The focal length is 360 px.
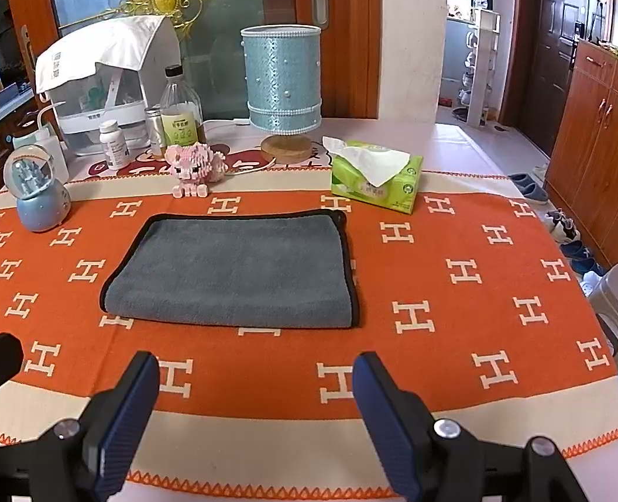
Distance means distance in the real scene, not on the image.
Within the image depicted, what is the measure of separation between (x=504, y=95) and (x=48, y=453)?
11.860 ft

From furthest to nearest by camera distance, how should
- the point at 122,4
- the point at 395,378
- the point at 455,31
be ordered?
the point at 455,31, the point at 122,4, the point at 395,378

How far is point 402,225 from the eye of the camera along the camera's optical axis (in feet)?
1.723

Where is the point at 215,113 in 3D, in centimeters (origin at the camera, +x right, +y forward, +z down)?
(-23.7, 87.0, -36.3)

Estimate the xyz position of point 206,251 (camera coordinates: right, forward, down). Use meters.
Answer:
(-0.135, 0.461, 0.001)

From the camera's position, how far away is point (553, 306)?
41.0cm

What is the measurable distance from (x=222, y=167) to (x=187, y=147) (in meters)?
0.071

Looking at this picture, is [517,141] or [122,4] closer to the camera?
[122,4]

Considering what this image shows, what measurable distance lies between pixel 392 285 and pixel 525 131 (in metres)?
3.232

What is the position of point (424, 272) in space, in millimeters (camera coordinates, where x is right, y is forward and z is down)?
(153, 454, 28)

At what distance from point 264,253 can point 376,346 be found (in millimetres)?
188

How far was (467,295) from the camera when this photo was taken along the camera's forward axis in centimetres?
42.5

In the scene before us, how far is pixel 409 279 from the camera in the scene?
446mm

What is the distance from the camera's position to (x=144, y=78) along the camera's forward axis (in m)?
0.618

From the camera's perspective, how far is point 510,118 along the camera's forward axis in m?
2.861

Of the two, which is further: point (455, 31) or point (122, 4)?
point (455, 31)

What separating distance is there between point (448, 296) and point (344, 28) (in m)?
0.636

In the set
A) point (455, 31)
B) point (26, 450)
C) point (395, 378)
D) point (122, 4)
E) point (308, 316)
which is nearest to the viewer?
point (26, 450)

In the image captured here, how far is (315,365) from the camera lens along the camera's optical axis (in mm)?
353

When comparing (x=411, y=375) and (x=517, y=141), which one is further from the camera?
(x=517, y=141)

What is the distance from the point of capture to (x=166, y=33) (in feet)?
2.103

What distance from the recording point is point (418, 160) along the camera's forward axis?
54.1cm

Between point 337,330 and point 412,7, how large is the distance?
28.85 inches
